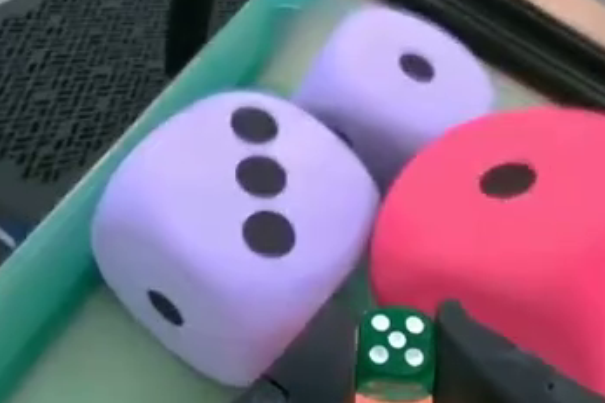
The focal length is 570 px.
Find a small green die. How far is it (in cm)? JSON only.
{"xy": [396, 328], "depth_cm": 9.7}
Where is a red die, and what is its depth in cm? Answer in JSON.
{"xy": [529, 220], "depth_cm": 14.7}
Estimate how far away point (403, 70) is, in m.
0.214
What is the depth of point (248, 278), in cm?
14.9
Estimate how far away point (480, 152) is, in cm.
17.0
